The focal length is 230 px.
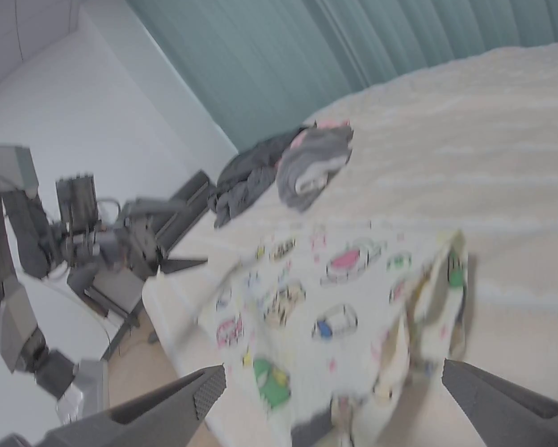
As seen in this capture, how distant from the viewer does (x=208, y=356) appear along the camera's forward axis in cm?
28.9

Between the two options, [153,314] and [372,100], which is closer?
[153,314]

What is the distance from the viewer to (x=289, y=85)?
173.2 centimetres

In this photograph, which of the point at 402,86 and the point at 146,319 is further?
the point at 146,319

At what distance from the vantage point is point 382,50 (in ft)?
3.839

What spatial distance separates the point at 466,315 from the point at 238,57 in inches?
88.33

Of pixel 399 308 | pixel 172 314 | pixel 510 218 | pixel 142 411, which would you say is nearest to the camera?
pixel 142 411

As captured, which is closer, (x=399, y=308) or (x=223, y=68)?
(x=399, y=308)

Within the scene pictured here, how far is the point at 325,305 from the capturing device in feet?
0.608

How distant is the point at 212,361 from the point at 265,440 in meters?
0.141

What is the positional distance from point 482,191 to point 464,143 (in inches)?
5.14

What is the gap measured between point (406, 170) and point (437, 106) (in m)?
0.287

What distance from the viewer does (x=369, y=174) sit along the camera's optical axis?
0.381m

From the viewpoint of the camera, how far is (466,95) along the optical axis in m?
0.383

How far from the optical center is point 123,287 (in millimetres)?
2192

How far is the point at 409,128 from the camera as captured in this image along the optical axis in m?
0.440

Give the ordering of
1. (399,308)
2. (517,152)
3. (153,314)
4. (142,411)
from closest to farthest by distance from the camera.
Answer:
(142,411), (399,308), (517,152), (153,314)

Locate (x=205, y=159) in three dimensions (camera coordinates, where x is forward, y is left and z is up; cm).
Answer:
(249.0, 80.1, 69.1)

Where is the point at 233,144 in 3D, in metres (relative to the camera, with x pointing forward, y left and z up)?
(2.606, 0.526, 0.886)

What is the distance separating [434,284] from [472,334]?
2.04 inches

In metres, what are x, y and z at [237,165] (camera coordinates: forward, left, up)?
(0.806, 0.144, 0.199)

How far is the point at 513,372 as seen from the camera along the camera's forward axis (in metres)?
0.079

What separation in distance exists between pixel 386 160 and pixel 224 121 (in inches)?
92.71
